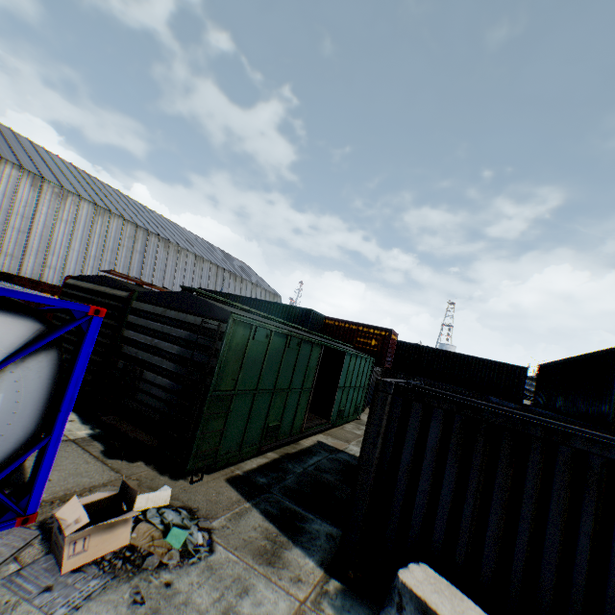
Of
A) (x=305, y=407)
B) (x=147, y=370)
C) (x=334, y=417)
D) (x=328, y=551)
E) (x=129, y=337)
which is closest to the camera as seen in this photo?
(x=328, y=551)

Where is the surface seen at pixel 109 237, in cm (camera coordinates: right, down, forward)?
(-1985, -697, 3077)

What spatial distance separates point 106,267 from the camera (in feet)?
99.6

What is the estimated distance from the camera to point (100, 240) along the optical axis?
2998cm

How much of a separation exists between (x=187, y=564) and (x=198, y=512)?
3.93 feet

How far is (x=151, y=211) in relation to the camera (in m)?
45.0

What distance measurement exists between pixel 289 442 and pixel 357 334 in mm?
15089

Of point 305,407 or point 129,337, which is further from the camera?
point 305,407

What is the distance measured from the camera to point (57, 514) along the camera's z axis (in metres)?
3.84

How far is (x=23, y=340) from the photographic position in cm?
389

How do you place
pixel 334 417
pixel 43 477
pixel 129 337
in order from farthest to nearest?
pixel 334 417, pixel 129 337, pixel 43 477

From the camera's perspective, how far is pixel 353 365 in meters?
14.4

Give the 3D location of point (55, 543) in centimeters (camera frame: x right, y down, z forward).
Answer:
(-310, 290, 378)

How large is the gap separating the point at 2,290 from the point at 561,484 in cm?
706

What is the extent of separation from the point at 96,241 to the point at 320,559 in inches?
1330

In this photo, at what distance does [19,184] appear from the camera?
24.5m

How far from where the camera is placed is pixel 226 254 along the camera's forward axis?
60.0m

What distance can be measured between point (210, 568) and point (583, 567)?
4587 millimetres

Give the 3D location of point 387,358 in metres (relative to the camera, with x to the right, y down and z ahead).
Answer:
(6.05, 3.88, 23.19)

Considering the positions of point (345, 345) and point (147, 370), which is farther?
point (345, 345)

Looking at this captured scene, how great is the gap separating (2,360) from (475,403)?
7.78m

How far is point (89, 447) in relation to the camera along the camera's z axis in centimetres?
657

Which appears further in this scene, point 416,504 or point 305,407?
point 305,407
